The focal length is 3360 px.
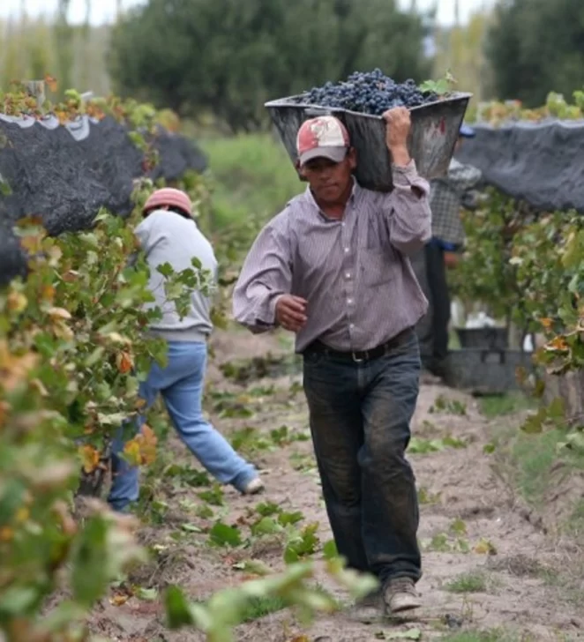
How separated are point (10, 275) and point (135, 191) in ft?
31.1

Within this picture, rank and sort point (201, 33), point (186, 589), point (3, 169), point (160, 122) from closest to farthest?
1. point (3, 169)
2. point (186, 589)
3. point (160, 122)
4. point (201, 33)

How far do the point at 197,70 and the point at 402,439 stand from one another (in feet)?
214

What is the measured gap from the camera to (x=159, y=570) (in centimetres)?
1559

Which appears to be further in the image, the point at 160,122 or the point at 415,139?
the point at 160,122

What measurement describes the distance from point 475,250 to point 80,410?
17481 millimetres

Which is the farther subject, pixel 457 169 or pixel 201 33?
pixel 201 33

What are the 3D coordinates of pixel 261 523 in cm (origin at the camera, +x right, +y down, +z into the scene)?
(-16, 105, 1736)

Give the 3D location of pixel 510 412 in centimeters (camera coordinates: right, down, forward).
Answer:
(165, 69, 2542)

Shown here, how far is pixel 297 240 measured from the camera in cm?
1342

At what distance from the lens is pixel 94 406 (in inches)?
489

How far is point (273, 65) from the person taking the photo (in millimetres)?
78032

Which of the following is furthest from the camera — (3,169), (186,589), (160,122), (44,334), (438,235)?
(160,122)

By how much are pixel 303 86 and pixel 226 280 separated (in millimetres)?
57436

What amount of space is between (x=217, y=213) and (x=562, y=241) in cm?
3199

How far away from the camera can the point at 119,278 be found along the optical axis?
1352cm

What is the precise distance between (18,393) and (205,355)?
40.0ft

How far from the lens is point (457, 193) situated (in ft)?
86.8

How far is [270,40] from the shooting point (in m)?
78.9

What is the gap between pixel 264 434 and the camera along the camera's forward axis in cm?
2392

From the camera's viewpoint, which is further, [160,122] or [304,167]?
[160,122]

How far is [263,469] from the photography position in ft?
70.5

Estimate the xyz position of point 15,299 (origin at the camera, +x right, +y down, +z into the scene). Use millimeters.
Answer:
(-673, -53, 8171)
